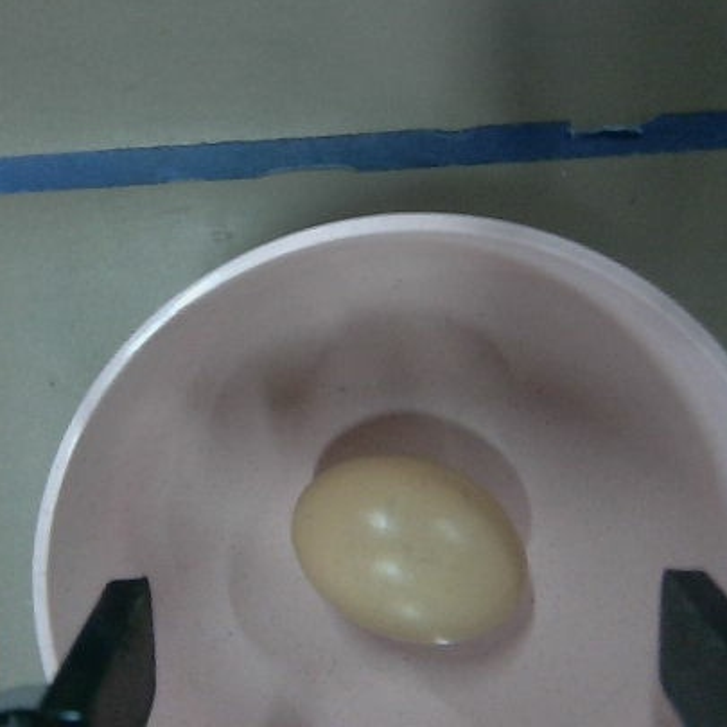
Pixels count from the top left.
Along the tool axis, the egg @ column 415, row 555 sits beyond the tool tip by 3.5cm.
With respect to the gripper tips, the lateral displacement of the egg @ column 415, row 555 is 0.6cm to the right.
